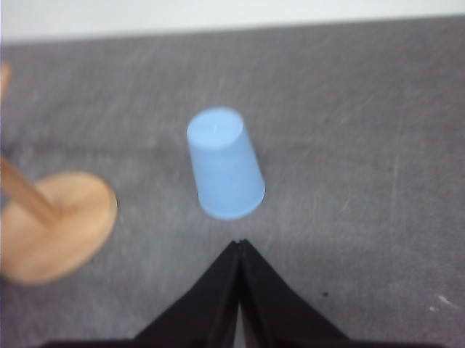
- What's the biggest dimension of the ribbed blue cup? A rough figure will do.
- 0.13 m
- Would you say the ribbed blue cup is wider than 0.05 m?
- Yes
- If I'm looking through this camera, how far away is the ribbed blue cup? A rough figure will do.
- 0.35 m
